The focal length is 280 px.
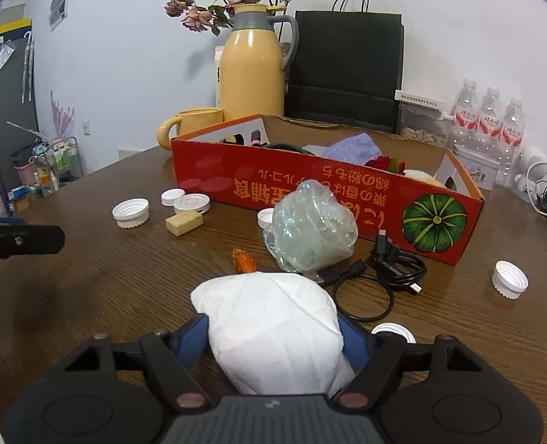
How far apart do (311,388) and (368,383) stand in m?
0.053

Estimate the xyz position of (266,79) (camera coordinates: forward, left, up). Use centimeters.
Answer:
(50.1, 1.4, 28.5)

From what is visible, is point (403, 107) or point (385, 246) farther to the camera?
point (403, 107)

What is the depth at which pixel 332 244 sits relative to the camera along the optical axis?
184 mm

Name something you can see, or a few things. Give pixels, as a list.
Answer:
- grey cabinet (9, 108)

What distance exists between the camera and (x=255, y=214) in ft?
0.944

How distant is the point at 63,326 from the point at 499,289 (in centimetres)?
36.7

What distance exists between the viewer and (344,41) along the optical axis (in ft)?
1.648

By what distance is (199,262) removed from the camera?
0.218 m

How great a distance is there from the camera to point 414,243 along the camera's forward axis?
0.230m

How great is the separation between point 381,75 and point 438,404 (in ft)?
1.969

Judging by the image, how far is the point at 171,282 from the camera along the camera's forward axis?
7.72 inches

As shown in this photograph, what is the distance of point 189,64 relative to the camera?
835 mm

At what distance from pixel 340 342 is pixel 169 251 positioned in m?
0.172

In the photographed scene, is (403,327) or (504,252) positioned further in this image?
(504,252)

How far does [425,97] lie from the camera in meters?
0.435

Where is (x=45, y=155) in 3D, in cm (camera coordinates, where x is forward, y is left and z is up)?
(123.3, 138.1, 46.0)

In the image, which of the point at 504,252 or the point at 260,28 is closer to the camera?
the point at 504,252
